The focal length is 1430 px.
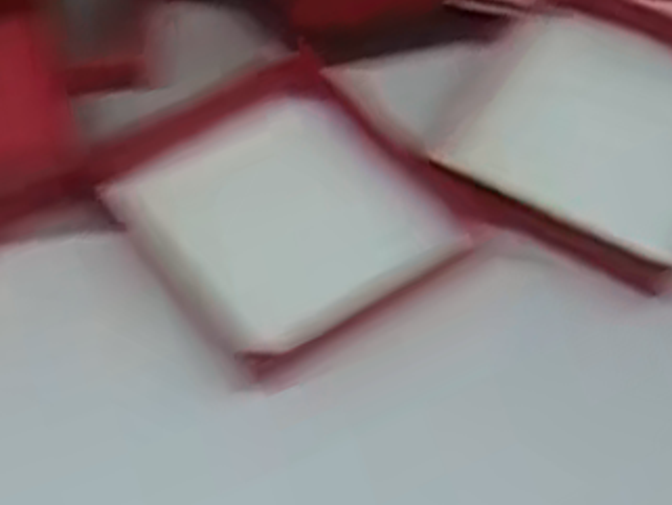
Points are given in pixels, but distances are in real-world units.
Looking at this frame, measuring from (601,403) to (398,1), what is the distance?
6.54 inches

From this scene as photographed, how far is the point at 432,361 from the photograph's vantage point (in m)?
0.477

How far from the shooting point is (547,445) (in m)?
0.484

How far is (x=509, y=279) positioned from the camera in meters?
0.474

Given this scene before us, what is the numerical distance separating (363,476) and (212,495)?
0.052 meters

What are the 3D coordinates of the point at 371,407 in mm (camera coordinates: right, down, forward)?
(12, 52, 478)

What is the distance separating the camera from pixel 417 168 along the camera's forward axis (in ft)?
1.580

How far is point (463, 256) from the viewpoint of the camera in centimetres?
47.0

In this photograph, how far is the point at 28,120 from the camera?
1.454 ft

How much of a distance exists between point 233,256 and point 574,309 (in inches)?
4.45

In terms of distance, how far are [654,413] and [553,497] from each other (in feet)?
0.142

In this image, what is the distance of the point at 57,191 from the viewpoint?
0.457 meters

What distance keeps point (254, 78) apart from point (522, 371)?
134mm

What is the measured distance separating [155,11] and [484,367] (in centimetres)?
16.3

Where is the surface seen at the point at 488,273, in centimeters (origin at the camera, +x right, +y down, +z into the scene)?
(4.9, 0.7, 47.3)

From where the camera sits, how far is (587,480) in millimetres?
485

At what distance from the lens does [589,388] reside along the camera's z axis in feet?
1.576

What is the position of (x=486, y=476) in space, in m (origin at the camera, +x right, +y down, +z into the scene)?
(0.051, 0.076, 0.485)
